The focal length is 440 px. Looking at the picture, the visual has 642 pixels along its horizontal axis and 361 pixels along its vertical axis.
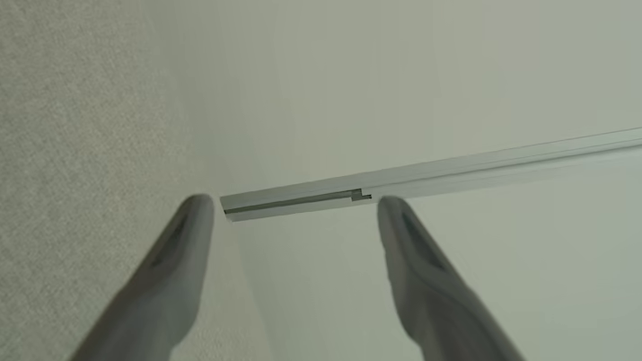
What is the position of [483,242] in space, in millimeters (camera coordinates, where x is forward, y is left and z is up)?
(799, -291, -112)

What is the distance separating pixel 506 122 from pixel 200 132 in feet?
1.621

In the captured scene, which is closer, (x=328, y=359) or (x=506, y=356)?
(x=506, y=356)

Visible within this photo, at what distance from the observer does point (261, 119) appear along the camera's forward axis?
71.2 centimetres

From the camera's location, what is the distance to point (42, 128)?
8.14 inches

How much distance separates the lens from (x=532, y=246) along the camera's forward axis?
0.795 meters

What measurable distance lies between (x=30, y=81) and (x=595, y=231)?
85.2 cm

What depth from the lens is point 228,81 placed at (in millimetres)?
687

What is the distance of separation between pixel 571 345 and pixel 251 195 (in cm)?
69.1

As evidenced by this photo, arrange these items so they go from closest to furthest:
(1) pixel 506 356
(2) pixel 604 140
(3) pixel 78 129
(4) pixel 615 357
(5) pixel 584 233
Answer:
(1) pixel 506 356 < (3) pixel 78 129 < (2) pixel 604 140 < (5) pixel 584 233 < (4) pixel 615 357

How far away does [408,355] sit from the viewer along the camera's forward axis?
0.927 m

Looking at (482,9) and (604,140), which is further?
(604,140)

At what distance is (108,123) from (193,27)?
441 millimetres

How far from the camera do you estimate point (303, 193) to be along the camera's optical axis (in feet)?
2.557

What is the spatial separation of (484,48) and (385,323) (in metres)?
0.553

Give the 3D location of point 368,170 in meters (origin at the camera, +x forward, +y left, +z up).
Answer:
(0.746, -0.080, 0.017)

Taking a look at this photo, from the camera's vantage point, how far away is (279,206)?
0.800m

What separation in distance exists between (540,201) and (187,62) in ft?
2.062

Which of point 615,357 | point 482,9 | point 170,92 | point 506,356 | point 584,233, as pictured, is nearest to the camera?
point 506,356

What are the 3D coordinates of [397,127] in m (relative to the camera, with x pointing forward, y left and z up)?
(0.711, -0.122, 0.086)

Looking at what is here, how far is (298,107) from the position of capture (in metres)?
0.702

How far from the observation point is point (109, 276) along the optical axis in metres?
0.236

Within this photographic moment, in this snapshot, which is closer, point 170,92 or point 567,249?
point 170,92
